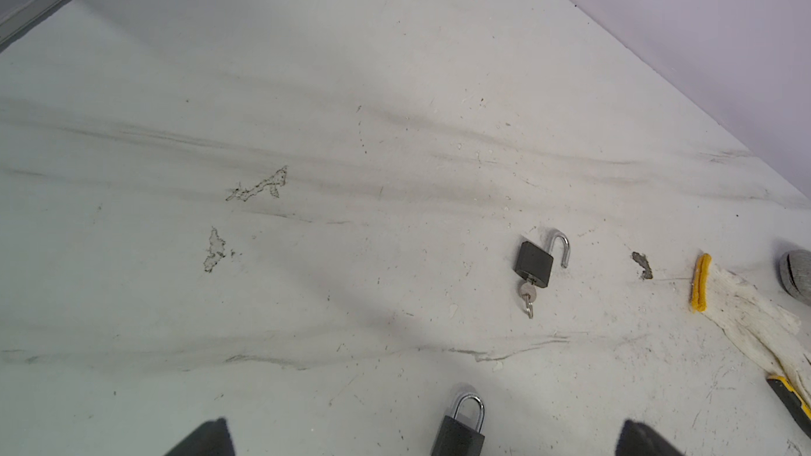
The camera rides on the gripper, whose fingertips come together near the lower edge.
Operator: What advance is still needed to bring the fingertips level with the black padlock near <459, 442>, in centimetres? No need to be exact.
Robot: 12 cm
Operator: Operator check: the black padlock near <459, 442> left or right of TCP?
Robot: Right
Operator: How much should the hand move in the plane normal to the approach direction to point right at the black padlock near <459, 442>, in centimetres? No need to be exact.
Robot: 2 cm to the right; 16 cm down
